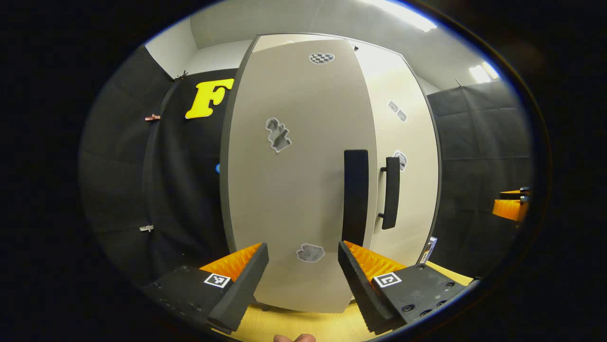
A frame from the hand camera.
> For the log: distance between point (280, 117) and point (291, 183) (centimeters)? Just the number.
11.3
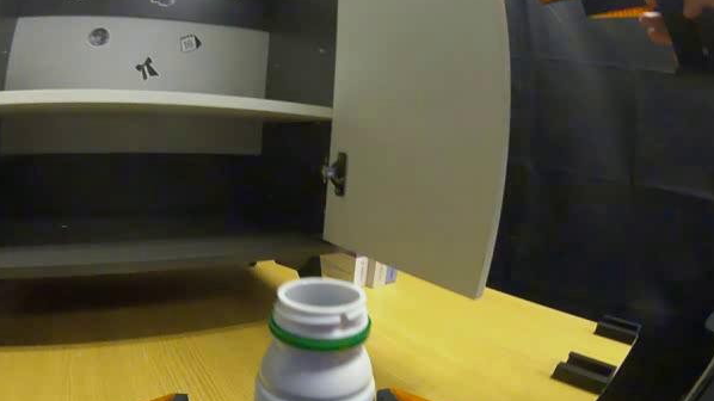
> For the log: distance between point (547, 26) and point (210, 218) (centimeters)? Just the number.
157.5
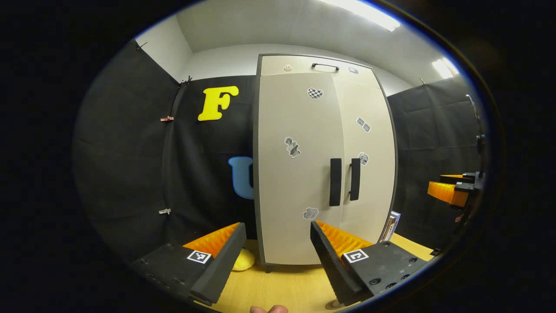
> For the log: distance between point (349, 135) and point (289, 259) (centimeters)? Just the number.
51.6
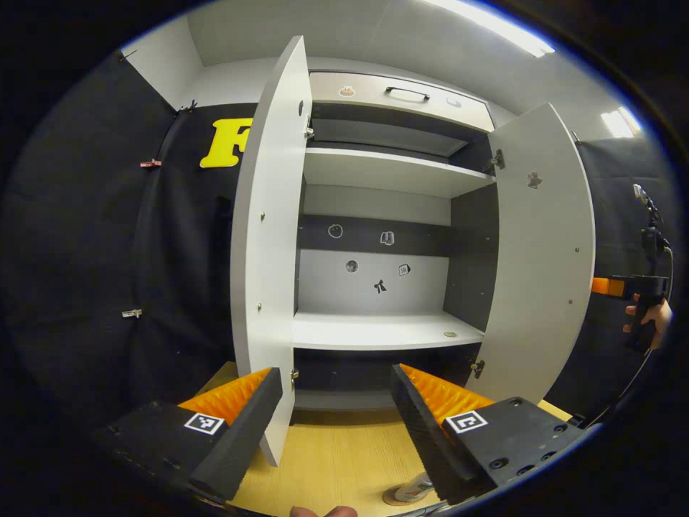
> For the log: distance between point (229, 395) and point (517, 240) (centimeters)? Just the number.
55.8
